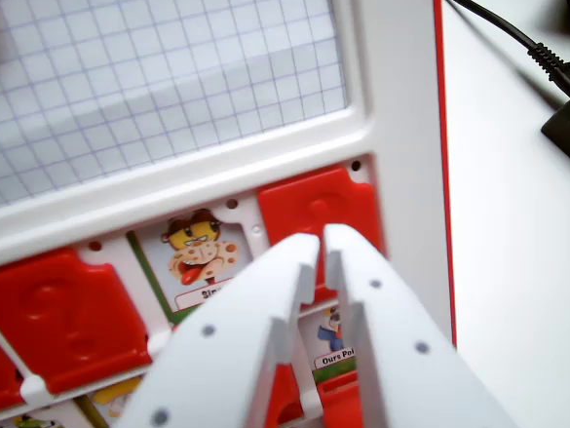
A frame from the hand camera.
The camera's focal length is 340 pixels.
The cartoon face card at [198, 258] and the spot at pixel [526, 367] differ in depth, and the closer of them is the cartoon face card at [198, 258].
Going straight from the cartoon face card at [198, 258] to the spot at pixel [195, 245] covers 0.004 m.
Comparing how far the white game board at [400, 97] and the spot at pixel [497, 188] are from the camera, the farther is the spot at pixel [497, 188].
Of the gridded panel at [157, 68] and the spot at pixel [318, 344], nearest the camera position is the gridded panel at [157, 68].
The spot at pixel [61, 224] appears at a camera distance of 0.069 m.
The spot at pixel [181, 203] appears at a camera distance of 0.071 m.
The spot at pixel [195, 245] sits 0.084 m from the camera.
